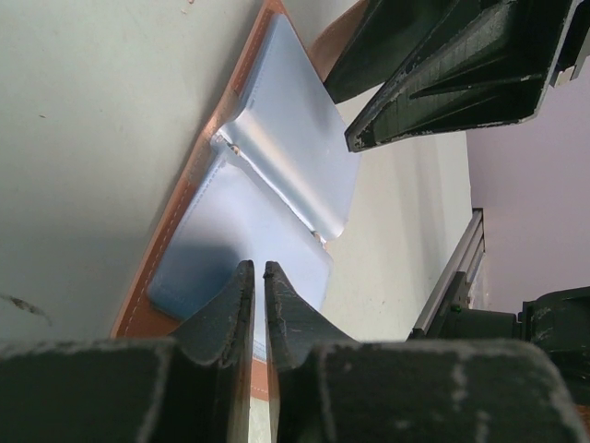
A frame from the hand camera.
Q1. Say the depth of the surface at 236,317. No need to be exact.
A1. Looks like 0.09 metres.

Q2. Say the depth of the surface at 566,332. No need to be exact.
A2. Looks like 0.35 metres.

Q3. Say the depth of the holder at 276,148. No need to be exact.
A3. Looks like 0.16 metres.

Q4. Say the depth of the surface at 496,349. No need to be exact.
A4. Looks like 0.03 metres.

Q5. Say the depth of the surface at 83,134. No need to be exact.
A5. Looks like 0.11 metres.

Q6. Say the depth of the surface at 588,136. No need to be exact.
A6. Looks like 0.58 metres.

